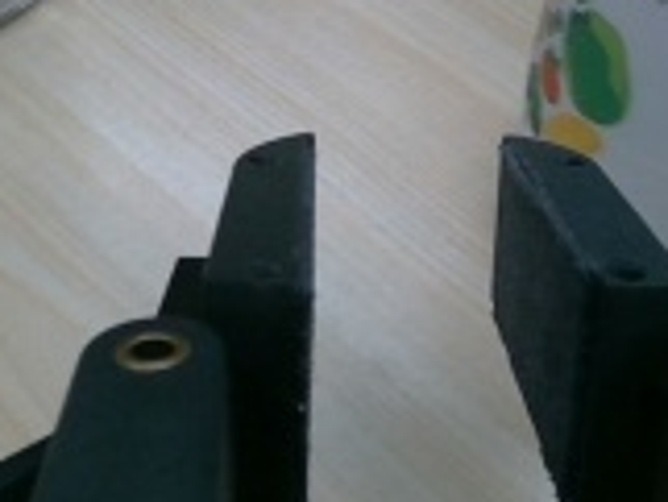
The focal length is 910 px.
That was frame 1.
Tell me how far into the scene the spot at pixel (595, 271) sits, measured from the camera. Around 7.6 cm.
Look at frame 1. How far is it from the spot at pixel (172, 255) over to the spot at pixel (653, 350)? Estimated: 14.0 cm.
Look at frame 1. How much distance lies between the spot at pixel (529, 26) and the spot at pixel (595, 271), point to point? Approximately 19.2 cm.
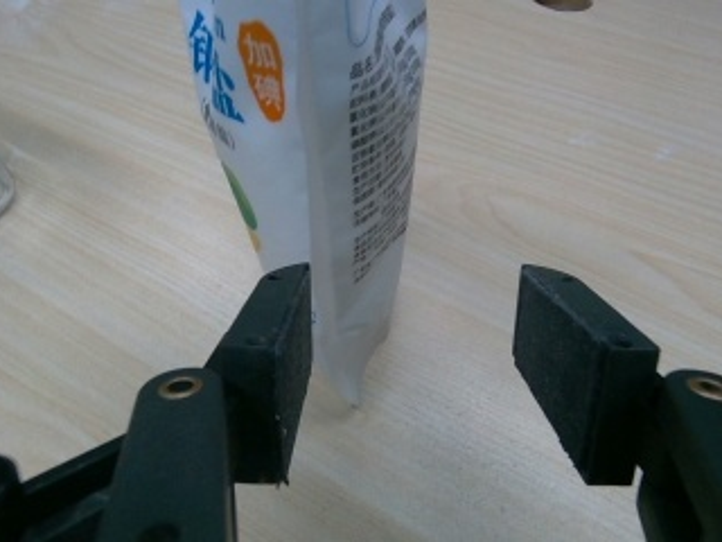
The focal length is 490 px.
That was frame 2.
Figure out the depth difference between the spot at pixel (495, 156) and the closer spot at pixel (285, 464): 18.0 cm.
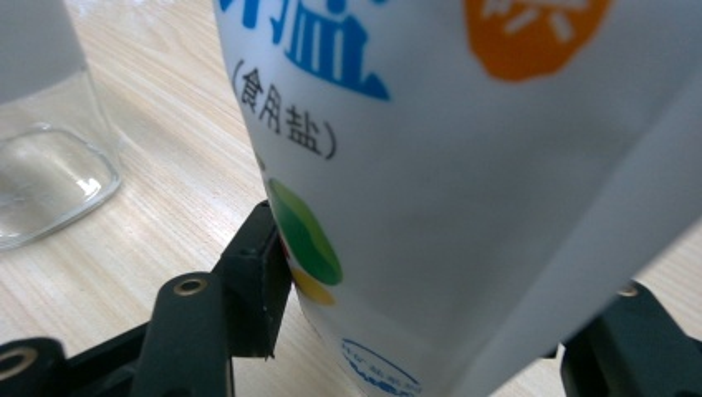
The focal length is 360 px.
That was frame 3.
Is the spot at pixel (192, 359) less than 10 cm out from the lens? Yes
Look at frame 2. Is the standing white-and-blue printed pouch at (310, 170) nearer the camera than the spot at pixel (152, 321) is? Yes
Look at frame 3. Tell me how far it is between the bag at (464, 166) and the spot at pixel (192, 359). Close to 4.8 cm.
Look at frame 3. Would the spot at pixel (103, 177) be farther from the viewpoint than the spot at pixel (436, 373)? Yes
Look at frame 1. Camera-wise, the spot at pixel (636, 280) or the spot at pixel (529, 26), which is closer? Should be the spot at pixel (636, 280).
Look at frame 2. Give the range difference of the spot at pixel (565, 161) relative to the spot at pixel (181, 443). Depth difference is 19.7 cm.
